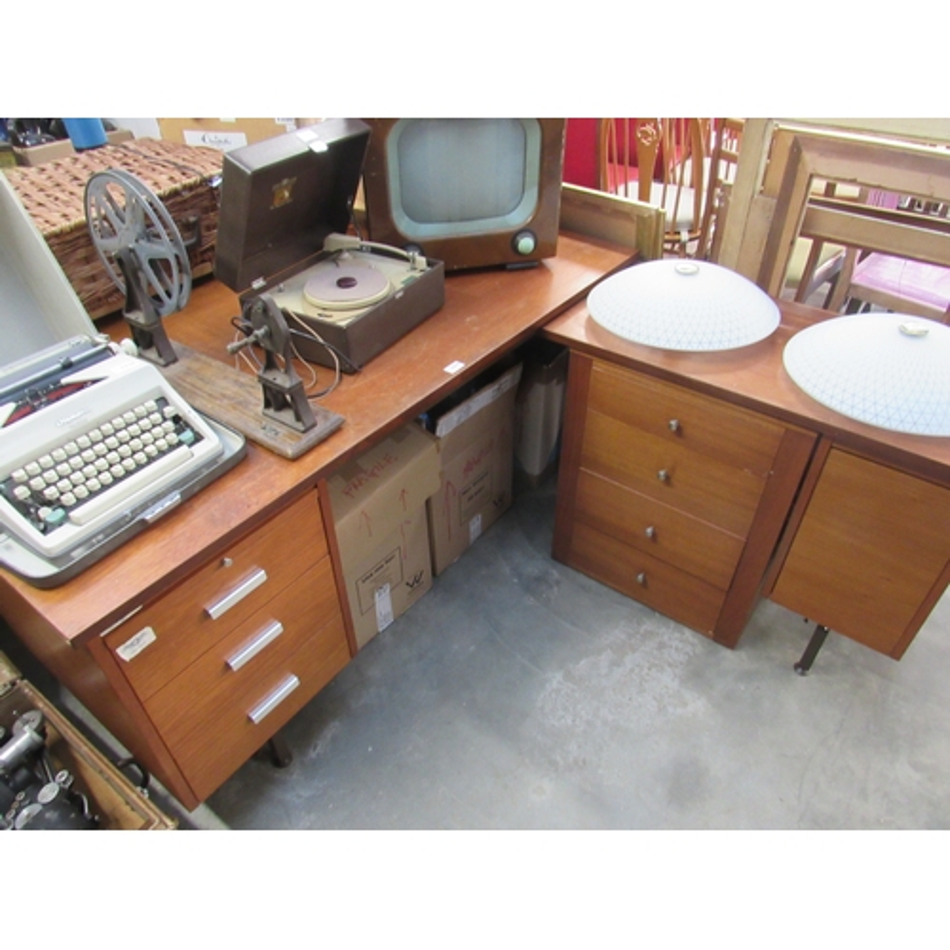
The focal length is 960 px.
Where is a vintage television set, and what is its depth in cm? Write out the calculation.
Pixel: (466, 189)
Edges: (363, 179), (559, 194)
Apparent size = √((559 - 363)² + (194 - 179)²) = 197 px
Real size ≈ 40.7 cm
Distance = focal length · real size / apparent size = 960 · 40.7 / 197 = 198.3 cm
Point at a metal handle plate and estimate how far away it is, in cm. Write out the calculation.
Pixel: (236, 593)
Edges: (209, 616), (266, 572)
Apparent size = √((266 - 209)² + (616 - 572)²) = 72 px
Real size ≈ 11.7 cm
Distance = focal length · real size / apparent size = 960 · 11.7 / 72 = 156.0 cm
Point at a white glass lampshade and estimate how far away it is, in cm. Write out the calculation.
Pixel: (684, 306)
Edges: (588, 299), (779, 314)
Apparent size = √((779 - 588)² + (314 - 299)²) = 192 px
Real size ≈ 35.7 cm
Distance = focal length · real size / apparent size = 960 · 35.7 / 192 = 178.5 cm
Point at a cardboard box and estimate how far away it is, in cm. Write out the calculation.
Pixel: (384, 527)
Edges: (361, 646), (399, 430)
Apparent size = √((399 - 361)² + (646 - 430)²) = 219 px
Real size ≈ 45.0 cm
Distance = focal length · real size / apparent size = 960 · 45.0 / 219 = 197.3 cm
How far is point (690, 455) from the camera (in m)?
1.854
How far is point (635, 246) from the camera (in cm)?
218.6
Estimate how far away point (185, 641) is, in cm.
150.4
